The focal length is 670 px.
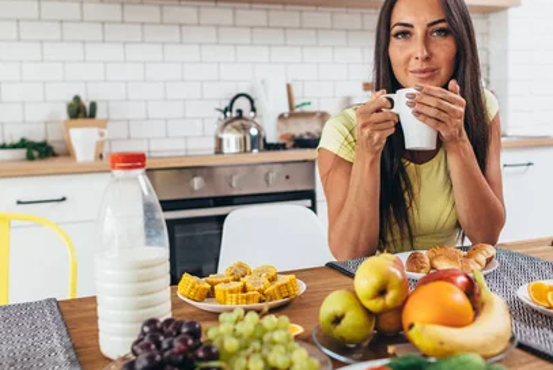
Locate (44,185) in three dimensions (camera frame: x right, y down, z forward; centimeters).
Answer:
(-92, 0, 273)

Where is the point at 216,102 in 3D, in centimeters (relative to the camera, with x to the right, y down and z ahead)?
(-32, -44, 361)

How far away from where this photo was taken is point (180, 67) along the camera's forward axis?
3540 millimetres

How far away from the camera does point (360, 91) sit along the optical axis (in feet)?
12.9

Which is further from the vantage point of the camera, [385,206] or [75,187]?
[75,187]

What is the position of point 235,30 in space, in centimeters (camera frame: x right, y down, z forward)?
(-22, -83, 363)

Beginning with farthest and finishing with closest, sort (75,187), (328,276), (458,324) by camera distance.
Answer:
(75,187), (328,276), (458,324)

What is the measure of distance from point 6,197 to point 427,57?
175 cm

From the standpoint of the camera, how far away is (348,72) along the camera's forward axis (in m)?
3.89

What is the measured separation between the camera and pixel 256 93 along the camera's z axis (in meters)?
3.62

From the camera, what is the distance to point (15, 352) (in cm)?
103

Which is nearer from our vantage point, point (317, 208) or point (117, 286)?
point (117, 286)

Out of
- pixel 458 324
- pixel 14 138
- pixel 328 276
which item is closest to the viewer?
pixel 458 324

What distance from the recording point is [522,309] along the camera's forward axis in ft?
3.74

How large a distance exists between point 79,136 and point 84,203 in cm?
29

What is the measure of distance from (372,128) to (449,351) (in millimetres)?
844

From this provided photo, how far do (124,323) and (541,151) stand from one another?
311 centimetres

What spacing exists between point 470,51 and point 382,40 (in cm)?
26

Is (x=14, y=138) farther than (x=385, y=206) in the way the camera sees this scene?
Yes

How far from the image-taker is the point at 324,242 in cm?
193

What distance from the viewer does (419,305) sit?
0.89 meters

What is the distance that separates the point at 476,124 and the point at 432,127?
568 millimetres

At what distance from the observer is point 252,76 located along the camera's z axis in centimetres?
367
